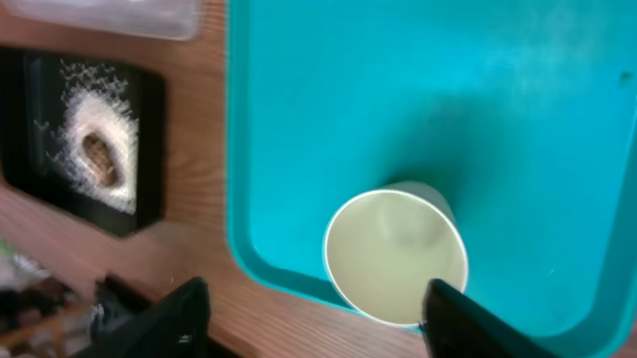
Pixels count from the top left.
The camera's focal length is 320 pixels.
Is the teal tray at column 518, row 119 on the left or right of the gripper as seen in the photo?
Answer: Right.
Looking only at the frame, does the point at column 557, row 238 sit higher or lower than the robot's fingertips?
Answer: Higher.
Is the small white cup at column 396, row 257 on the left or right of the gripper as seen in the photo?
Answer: Right.
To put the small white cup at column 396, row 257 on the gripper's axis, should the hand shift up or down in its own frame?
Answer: Down.
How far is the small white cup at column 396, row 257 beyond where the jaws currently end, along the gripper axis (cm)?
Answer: 11.7 cm.
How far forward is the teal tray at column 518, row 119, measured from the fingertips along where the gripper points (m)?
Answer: 0.139 m.
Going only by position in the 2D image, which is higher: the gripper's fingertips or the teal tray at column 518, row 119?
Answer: The teal tray at column 518, row 119.
